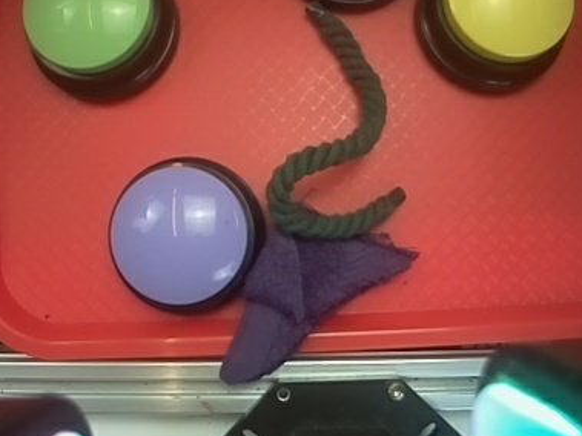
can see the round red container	NO
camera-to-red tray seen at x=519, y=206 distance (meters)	0.290
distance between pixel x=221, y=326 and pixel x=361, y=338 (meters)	0.076
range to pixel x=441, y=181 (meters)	0.290
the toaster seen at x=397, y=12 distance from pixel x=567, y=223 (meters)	can't see any toaster
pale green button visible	YES
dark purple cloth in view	YES
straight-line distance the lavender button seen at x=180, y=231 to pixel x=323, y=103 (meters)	0.110
